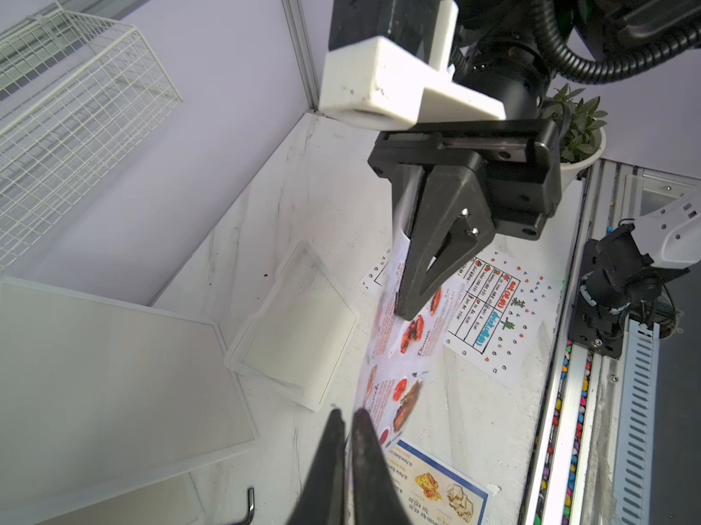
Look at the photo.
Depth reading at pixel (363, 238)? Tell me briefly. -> Around 624 mm.
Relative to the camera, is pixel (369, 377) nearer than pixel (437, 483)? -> Yep
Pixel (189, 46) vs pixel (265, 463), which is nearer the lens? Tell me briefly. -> Pixel (265, 463).
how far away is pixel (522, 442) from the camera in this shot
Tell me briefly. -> 427 mm, roughly.
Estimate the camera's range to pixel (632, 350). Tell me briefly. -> Roughly 462 mm.
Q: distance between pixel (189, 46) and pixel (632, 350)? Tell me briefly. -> Around 896 mm.
